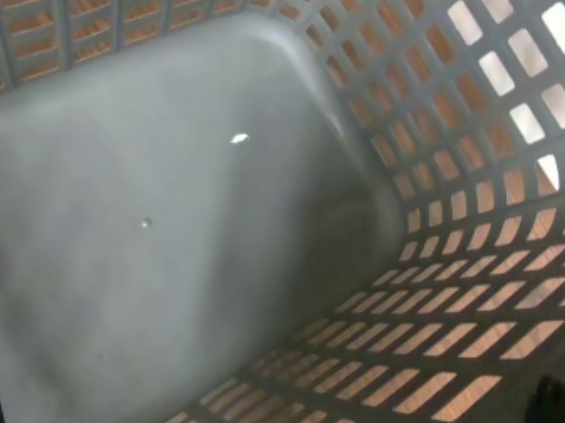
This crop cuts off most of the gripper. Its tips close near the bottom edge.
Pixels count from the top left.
Operator: How much approach distance remains between the fingertips and the grey basket at <525, 163> (cm)?
Robot: Approx. 25.3 centimeters.
Operator: Side offset from my fingertips to the grey basket at <525, 163> (cm)?
Robot: Right by 16.8 centimeters.
